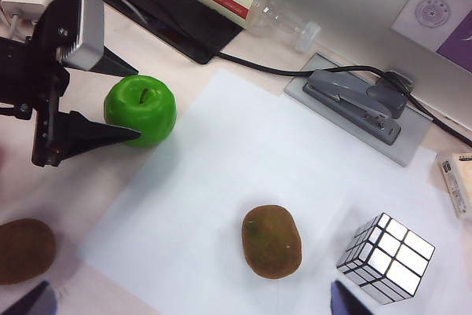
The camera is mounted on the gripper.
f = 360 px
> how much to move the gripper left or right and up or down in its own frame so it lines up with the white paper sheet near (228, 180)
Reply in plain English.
Go 0.007 m right and 0.174 m down.
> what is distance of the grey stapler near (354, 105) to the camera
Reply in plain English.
Estimated at 0.469 m.
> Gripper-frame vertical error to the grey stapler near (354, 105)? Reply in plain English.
You'd move 0.118 m down.
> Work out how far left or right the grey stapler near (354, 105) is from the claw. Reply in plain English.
Approximately 0.171 m right.
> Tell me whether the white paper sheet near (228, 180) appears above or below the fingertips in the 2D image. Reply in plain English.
In the 2D image, the white paper sheet near (228, 180) is above the fingertips.
